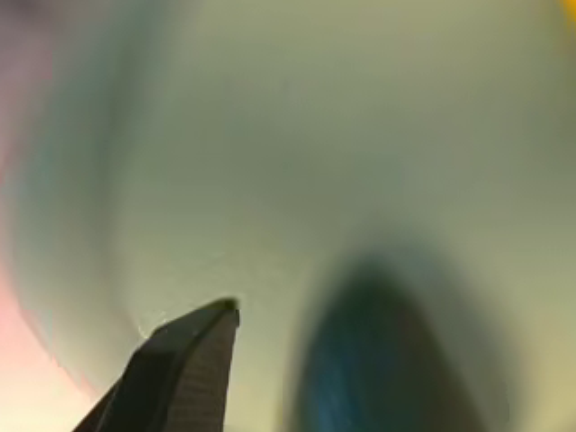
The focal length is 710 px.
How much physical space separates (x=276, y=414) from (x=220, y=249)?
0.179 ft

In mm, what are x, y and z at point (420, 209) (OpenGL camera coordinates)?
(39, 2, -204)

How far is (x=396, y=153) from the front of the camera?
20.2cm

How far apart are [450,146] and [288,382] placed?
0.281ft

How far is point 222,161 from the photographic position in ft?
0.67

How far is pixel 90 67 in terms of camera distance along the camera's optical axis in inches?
7.95

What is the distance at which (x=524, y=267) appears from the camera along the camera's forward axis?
0.21m

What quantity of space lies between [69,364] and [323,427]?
0.261 ft

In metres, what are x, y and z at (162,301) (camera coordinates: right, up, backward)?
(-0.036, -0.025, -0.212)

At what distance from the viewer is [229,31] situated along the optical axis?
198 mm

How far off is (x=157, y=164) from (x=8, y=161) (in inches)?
1.60

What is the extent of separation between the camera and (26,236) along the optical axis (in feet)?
0.69

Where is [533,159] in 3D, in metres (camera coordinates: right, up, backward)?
(0.071, 0.017, -0.201)

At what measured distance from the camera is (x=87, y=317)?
215 mm

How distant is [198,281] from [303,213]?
0.119ft

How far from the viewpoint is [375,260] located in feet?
0.68

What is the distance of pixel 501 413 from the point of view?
215 millimetres
